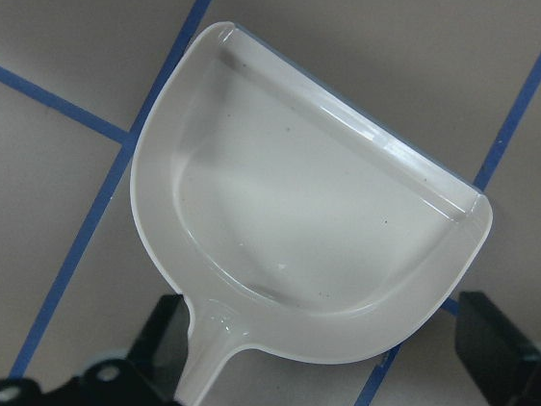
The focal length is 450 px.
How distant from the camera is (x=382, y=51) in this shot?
33.7 centimetres

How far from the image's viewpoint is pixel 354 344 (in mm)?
310

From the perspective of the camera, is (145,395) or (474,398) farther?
(474,398)

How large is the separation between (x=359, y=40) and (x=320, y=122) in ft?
0.237

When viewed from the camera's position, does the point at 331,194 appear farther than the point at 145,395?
Yes

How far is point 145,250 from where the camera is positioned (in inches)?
13.03

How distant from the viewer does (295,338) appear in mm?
315

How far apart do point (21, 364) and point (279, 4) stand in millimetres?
330

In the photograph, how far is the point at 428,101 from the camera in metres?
0.334

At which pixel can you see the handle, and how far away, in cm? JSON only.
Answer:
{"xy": [203, 362], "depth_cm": 32.5}

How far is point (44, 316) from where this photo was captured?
33.1 cm

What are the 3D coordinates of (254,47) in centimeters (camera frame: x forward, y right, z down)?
(33.1, -1.2, -11.5)

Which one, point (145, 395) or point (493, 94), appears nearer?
point (145, 395)

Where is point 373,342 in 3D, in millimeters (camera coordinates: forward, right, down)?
(309, 72, 97)

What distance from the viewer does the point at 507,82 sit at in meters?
0.333

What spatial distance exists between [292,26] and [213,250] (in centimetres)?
18.0

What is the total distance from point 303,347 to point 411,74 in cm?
21.8

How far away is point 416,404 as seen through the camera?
1.051 ft
